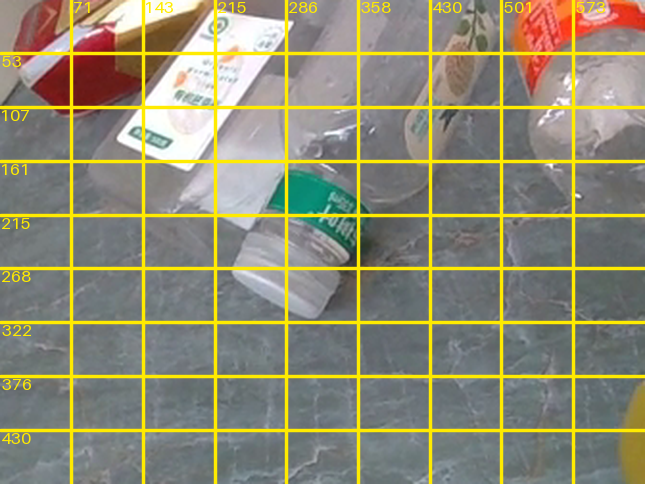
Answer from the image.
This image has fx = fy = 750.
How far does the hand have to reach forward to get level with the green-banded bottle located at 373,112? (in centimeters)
19.8cm.
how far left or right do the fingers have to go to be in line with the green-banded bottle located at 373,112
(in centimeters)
Right: 4.9cm.
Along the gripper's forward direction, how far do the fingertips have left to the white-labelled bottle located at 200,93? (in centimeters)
26.3cm.
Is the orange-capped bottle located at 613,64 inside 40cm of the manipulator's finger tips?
Yes.
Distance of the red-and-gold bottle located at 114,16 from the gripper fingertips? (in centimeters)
35.7cm.
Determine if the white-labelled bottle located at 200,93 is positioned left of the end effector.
Yes.
